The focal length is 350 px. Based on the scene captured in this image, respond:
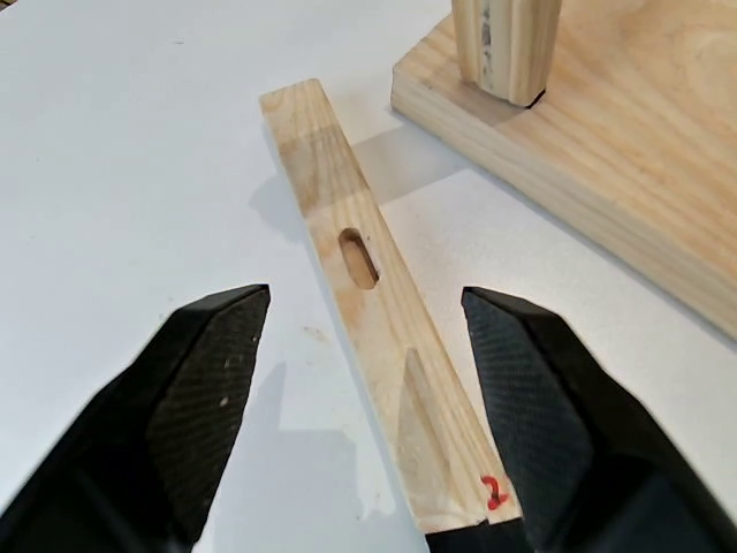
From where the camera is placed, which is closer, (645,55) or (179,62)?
(645,55)

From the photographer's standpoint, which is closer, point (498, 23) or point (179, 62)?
point (498, 23)

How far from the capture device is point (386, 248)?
0.501ft

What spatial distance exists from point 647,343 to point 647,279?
2.8 cm

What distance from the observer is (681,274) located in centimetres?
13.9

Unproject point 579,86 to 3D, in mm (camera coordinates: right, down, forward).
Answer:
(96, -89, 156)

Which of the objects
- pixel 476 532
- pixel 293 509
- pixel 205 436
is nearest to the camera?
pixel 205 436

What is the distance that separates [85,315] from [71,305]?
0.01 metres

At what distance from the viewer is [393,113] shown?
0.642 feet

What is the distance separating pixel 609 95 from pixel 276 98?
0.16 metres

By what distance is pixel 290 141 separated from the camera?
17.8 centimetres

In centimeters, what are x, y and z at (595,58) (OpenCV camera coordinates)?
(10.6, -10.4, 16.0)

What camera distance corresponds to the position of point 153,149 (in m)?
0.21

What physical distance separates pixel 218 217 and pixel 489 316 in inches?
6.39

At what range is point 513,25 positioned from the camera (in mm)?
130

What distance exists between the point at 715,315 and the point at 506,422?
13.0cm

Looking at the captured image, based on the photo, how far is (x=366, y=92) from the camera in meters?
0.20

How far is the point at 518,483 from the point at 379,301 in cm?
8.7

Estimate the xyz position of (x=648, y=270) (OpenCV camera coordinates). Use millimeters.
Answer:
(120, -6, 148)

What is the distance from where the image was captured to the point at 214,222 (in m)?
0.19

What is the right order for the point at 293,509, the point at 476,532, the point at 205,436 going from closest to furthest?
the point at 205,436 < the point at 476,532 < the point at 293,509

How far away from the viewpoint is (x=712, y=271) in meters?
0.13

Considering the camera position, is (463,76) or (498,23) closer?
(498,23)
